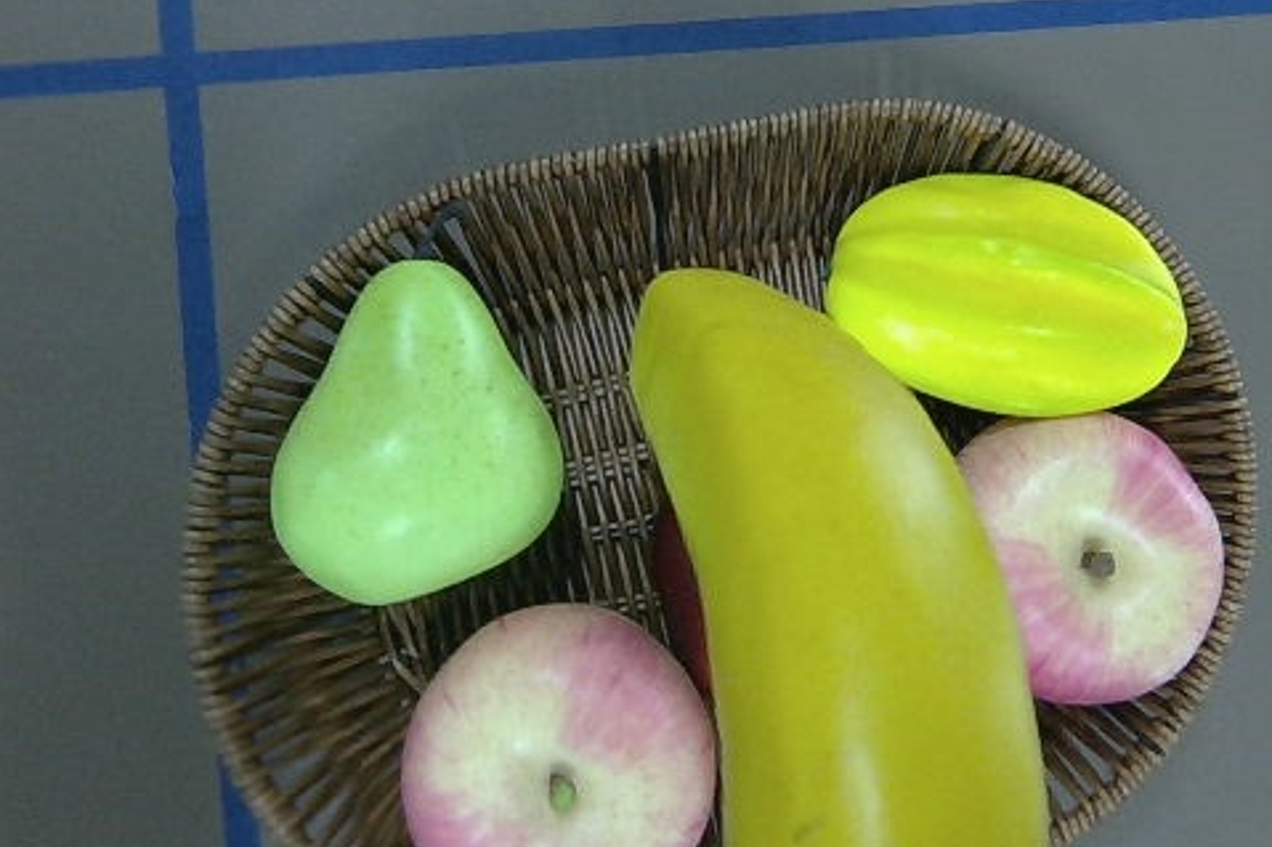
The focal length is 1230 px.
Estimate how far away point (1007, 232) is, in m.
0.346
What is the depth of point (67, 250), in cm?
37.1
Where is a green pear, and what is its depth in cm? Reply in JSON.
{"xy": [418, 471], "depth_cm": 31.4}
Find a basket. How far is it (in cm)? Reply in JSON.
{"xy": [312, 678], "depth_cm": 34.8}
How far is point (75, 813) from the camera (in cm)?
36.4
